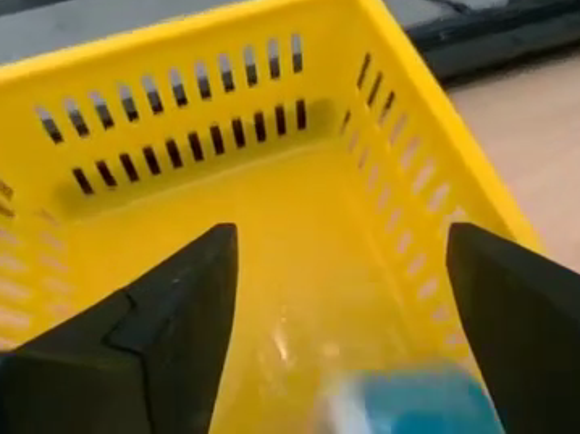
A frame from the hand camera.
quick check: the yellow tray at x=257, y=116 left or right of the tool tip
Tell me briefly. Left, I think.
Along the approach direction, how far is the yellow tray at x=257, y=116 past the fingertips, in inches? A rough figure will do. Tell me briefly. Roughly 2 inches.
